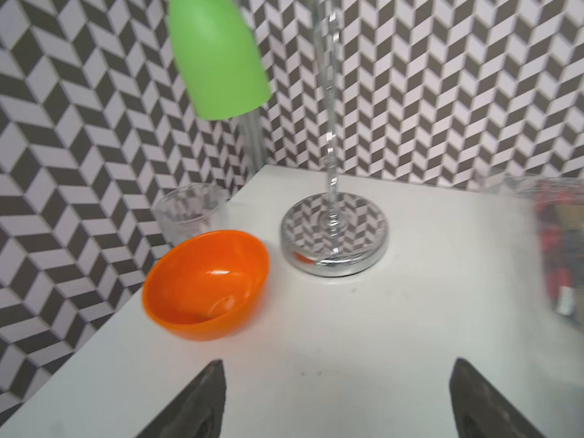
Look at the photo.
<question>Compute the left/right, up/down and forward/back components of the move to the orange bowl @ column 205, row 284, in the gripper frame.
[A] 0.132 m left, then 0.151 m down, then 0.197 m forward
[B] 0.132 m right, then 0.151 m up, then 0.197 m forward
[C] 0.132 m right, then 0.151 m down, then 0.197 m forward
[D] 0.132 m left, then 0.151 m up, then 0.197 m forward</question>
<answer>A</answer>
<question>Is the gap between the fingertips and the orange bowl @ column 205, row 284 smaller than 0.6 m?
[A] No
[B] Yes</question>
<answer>B</answer>
